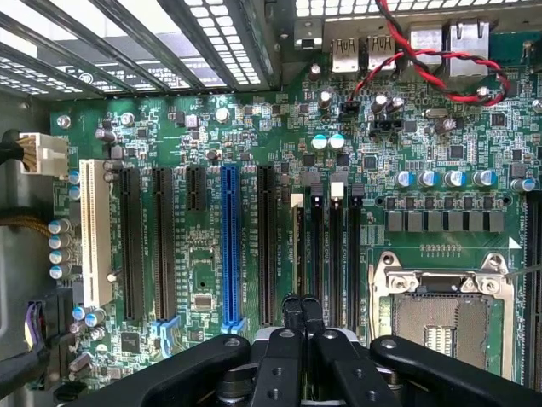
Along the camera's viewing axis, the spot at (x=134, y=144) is twenty centimetres out.
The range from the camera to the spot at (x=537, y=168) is eighteen centimetres.
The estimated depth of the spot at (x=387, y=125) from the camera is eighteen centimetres.
